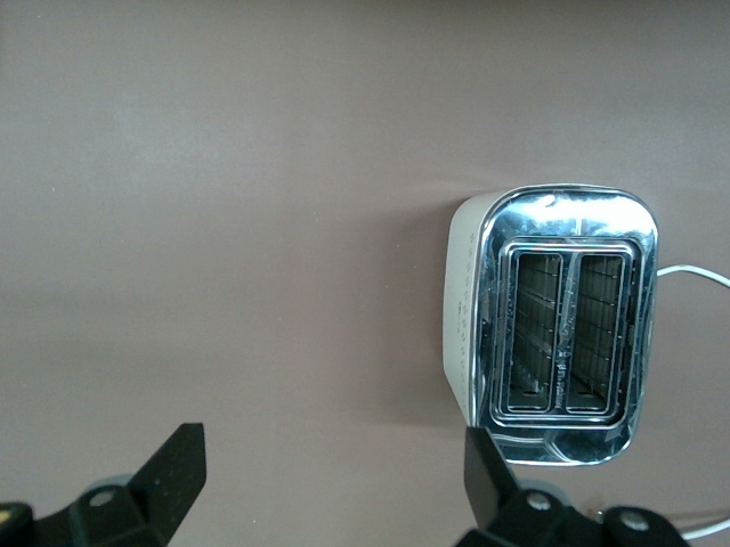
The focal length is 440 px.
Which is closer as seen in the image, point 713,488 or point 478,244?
point 478,244

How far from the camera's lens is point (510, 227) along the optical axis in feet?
1.188

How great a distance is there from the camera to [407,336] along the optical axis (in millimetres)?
557

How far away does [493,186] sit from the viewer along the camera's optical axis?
1.750 ft

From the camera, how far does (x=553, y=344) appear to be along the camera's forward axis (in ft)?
1.278

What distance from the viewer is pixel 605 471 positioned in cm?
57.9

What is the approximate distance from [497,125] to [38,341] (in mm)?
635

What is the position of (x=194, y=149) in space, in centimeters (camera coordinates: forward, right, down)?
(53.0, -21.0, -15.2)

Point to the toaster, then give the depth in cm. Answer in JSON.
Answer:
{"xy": [559, 343], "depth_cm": 38.6}

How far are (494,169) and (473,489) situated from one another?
1.506 feet

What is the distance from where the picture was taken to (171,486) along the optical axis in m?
0.124

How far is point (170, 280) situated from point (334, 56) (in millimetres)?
338

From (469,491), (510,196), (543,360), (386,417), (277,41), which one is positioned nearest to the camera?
(469,491)

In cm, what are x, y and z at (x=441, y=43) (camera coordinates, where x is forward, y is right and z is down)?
(51.4, 8.7, -27.1)

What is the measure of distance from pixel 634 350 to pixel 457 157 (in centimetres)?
28.4

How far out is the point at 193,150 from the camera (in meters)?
0.531

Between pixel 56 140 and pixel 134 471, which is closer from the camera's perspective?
pixel 56 140

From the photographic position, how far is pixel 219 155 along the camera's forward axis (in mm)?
531
